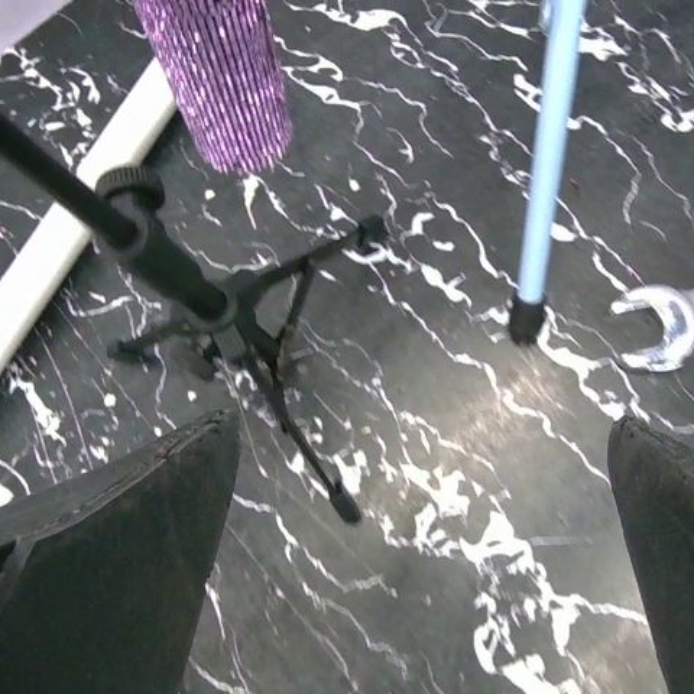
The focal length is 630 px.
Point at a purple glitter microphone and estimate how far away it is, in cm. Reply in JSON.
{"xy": [210, 35], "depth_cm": 17.9}
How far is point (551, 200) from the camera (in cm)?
28.4
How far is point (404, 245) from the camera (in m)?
0.364
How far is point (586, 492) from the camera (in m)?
0.321
